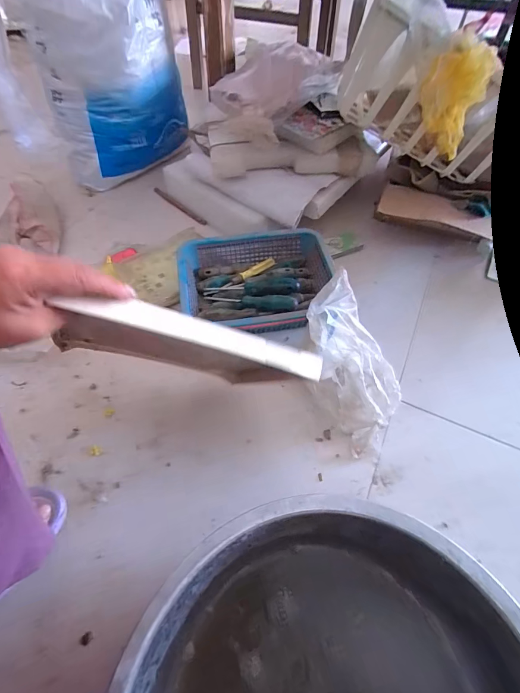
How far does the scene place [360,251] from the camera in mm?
797

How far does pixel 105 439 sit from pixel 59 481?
78 millimetres

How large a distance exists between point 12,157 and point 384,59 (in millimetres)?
1020

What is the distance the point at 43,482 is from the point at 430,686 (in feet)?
1.742

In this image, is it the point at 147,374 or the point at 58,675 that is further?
the point at 147,374

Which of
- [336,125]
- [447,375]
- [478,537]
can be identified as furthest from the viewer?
[336,125]

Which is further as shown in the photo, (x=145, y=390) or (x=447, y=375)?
(x=447, y=375)

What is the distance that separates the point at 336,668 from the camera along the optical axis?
0.381 m

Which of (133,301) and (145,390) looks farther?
(145,390)

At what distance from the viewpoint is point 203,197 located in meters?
0.802

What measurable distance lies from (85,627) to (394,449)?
47.3cm

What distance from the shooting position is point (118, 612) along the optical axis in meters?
0.420

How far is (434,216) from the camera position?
2.431 feet

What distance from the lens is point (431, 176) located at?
0.748 meters

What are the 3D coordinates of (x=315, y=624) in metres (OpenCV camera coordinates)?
(0.064, 0.325, 0.403)

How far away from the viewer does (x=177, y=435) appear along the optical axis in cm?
53.4

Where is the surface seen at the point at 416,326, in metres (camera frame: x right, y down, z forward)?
(0.319, -0.041, 0.703)

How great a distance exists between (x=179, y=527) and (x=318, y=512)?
21.9 cm

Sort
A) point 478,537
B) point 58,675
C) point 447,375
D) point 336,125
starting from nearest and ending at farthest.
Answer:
point 58,675
point 478,537
point 447,375
point 336,125

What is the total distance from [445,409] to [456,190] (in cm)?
48.9

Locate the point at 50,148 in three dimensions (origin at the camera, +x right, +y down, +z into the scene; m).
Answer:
(-0.475, -0.448, 0.782)

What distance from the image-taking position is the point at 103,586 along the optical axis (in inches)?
17.01

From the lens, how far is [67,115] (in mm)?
738
